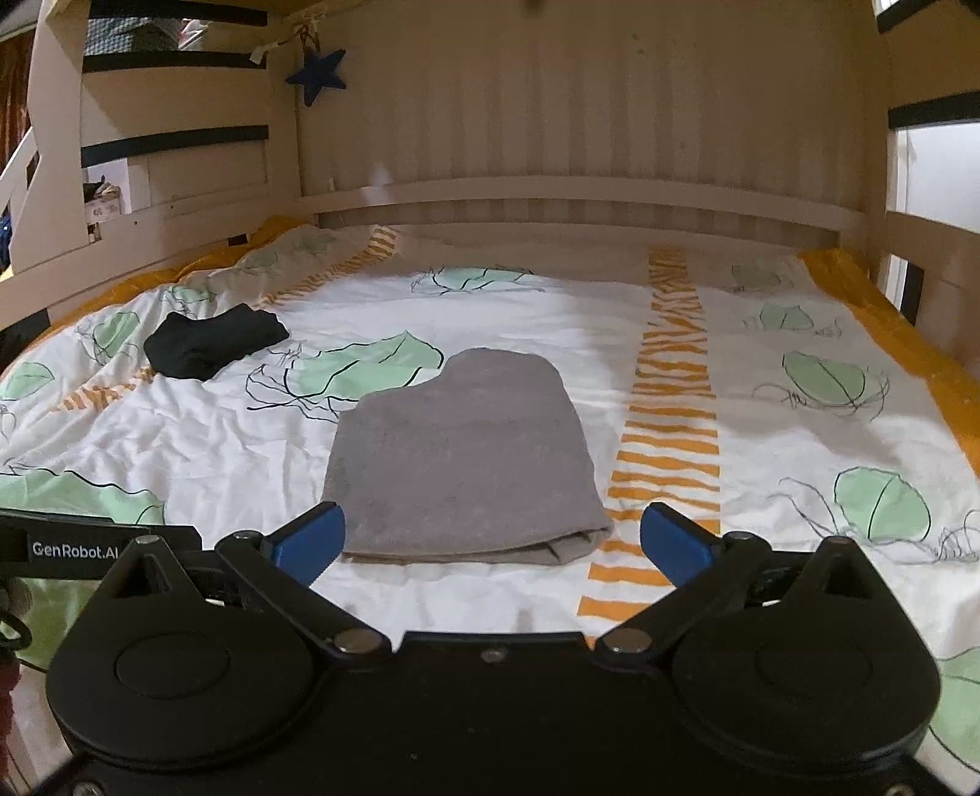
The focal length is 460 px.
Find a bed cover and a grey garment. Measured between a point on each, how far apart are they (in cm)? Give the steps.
Bed cover: pixel (740, 394), depth ≈ 49.1 cm
Grey garment: pixel (471, 463), depth ≈ 33.3 cm
Difference across the image ≈ 31.5 cm
Depth difference = 49.1 - 33.3 = 15.8 cm
Distance = √(difference across the image² + depth difference²) = √(31.5² + 15.8²) = 35.2 cm
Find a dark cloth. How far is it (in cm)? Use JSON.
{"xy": [185, 346], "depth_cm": 64.9}
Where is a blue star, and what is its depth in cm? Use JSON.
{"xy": [318, 73], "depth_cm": 121.3}
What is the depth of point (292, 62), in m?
1.194
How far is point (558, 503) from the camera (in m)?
0.301
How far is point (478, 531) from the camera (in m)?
0.291
